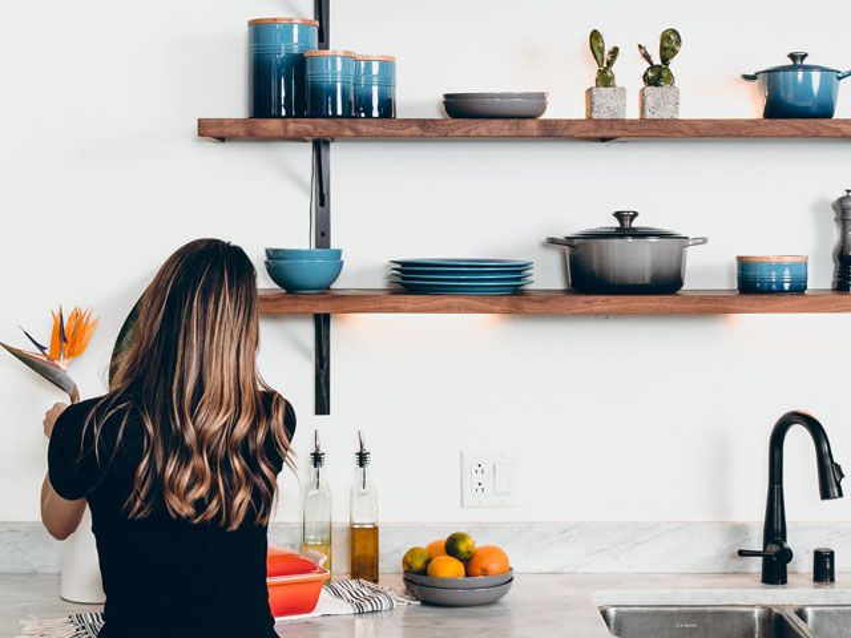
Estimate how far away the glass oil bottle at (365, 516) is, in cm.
257.6
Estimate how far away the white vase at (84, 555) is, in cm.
242.2
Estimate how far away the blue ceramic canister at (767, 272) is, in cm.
247.7
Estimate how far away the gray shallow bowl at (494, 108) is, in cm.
242.6
